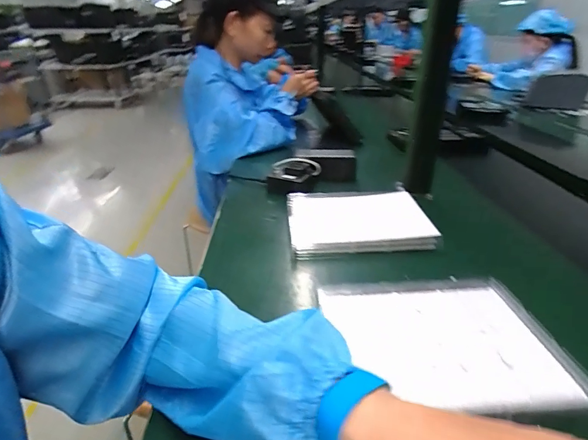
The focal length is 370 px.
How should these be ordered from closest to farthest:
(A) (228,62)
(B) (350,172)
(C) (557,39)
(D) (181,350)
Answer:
(D) (181,350) → (B) (350,172) → (A) (228,62) → (C) (557,39)

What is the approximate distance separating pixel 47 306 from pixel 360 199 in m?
0.513

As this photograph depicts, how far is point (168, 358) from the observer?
0.294 meters

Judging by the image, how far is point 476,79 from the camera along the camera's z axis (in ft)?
7.333

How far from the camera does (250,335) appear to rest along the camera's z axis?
268 millimetres

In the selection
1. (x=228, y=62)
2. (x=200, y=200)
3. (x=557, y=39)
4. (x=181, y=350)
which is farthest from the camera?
(x=557, y=39)

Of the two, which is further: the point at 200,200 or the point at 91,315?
the point at 200,200

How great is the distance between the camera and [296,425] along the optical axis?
0.733 feet

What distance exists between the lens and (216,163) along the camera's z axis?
99.8 cm

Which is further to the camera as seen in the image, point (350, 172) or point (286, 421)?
point (350, 172)

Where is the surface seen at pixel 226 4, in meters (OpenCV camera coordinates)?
(-0.187, -0.596, 1.032)

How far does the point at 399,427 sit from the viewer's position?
0.201m

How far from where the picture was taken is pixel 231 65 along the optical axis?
1102 mm

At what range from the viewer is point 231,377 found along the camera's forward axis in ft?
0.843

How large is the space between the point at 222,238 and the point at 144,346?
12.94 inches

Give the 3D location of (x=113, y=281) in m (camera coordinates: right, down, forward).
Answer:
(-0.135, 0.046, 0.278)

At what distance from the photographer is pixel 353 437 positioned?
0.671 ft

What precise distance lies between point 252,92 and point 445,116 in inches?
29.22

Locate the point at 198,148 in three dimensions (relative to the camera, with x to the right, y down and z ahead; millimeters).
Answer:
(-262, -195, 1023)

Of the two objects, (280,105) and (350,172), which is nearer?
(350,172)

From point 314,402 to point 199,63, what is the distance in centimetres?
104.3

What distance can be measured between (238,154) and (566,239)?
0.728 metres

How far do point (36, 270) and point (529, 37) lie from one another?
2.595 metres
